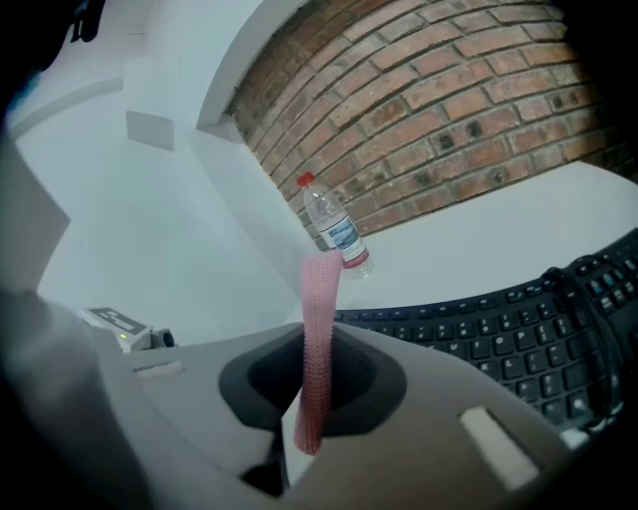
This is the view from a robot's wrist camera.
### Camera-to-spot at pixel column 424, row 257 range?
around 23.5 centimetres

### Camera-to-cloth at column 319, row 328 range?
around 8.1 centimetres

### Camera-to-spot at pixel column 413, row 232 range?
around 32.1 centimetres

